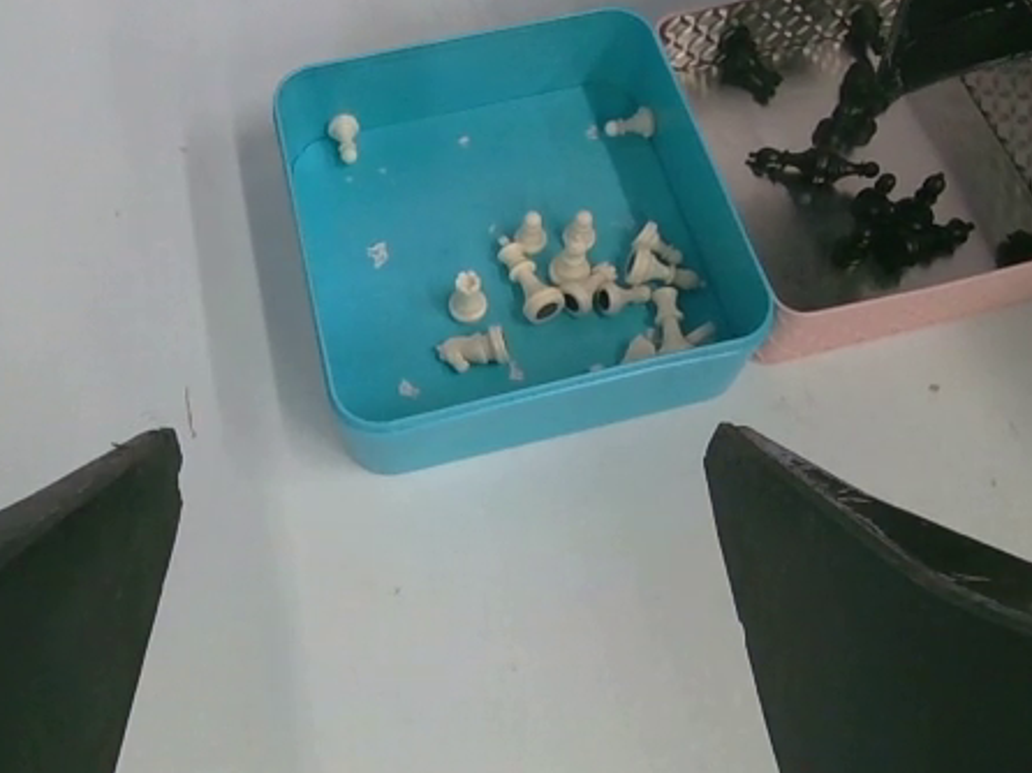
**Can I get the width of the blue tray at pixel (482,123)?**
7.7 inches

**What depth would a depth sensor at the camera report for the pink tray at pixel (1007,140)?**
17.8 inches

